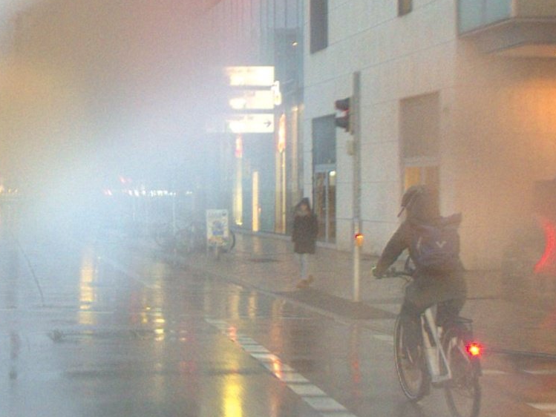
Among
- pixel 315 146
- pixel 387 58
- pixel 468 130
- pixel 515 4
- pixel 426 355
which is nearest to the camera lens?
pixel 426 355

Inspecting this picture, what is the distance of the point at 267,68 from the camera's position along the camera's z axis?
3025 cm

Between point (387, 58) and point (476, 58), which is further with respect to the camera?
point (387, 58)

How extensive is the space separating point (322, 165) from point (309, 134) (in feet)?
18.6

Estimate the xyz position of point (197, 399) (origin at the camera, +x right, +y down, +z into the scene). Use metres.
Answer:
(-2.02, 4.53, 29.91)

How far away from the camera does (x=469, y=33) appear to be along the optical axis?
24.7 m

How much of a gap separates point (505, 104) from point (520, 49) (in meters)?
1.37

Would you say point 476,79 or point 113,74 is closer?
point 476,79

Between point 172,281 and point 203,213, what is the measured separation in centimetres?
181

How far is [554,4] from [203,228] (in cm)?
1122

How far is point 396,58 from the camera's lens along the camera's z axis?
93.4 feet

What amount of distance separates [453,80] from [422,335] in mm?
16741

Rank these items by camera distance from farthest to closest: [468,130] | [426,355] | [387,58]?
[387,58], [468,130], [426,355]

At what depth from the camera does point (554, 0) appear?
22144mm

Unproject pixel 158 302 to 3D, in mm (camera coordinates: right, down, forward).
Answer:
(-2986, 2245, 29937)

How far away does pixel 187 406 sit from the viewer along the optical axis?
30.1 meters

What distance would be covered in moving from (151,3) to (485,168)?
957 centimetres

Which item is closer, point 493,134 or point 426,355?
point 426,355

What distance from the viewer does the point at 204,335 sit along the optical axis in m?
30.0

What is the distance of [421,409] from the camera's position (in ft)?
28.9

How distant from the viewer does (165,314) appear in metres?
34.8

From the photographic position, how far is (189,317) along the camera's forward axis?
98.6 ft

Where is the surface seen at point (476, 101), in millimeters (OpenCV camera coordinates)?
(4007, -2095, 25133)
